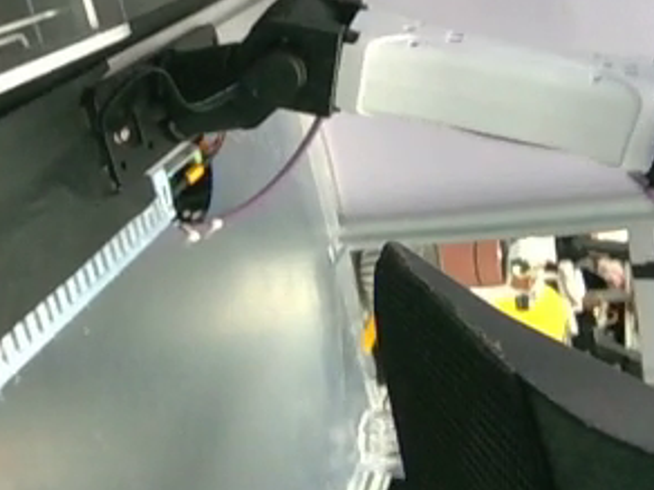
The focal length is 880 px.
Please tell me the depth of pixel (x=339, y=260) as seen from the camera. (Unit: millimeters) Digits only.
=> 973
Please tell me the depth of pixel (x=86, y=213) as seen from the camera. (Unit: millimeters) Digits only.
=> 532
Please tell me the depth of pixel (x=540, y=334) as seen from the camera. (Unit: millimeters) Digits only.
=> 106
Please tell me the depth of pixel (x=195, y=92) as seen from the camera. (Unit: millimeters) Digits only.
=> 593
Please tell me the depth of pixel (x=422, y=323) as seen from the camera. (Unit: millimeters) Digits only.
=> 124
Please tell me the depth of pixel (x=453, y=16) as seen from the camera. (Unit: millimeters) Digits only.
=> 841
